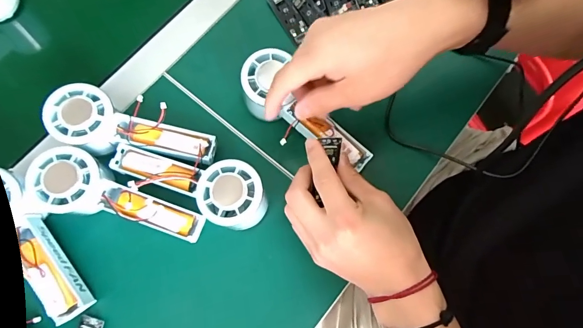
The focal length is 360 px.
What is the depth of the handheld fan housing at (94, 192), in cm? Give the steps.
Endpoints: (24, 183), (205, 218)
Physical size ≈ 17.5 cm
Size in pixels = √((205 - 24)² + (218 - 183)²) = 184 px
Depth = focal length × physical size / size in pixels = 360 × 17.5 / 184 = 34.2 cm
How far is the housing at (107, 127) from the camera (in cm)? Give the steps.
Endpoints: (46, 100), (212, 162)
Physical size ≈ 17.5 cm
Size in pixels = √((212 - 46)² + (162 - 100)²) = 177 px
Depth = focal length × physical size / size in pixels = 360 × 17.5 / 177 = 35.6 cm
